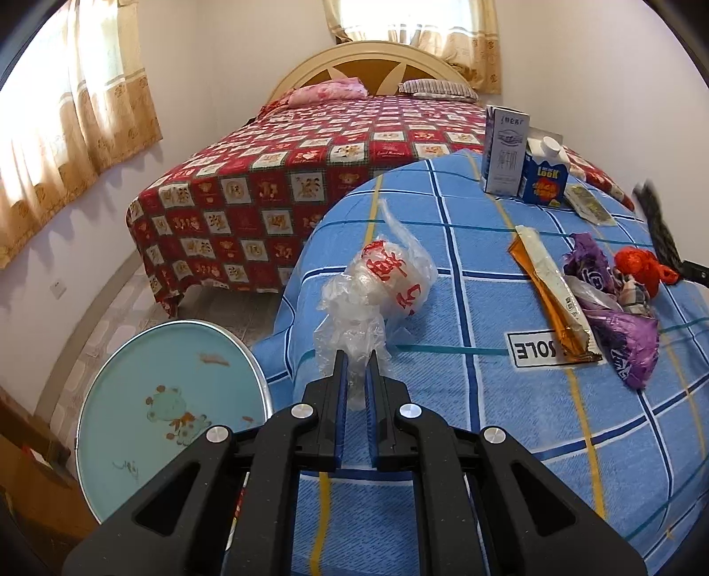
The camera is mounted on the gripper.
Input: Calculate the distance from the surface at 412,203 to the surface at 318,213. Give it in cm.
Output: About 40.2 centimetres, straight-line.
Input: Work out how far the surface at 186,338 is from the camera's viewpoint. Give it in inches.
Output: Its depth is about 9.0 inches.
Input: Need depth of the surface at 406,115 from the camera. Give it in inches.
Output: The surface at 406,115 sits about 37.0 inches away.
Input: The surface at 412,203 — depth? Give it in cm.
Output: Around 31.2 centimetres.
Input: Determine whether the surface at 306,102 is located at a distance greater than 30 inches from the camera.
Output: yes
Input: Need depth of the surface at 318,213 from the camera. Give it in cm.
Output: Around 66.8 centimetres.
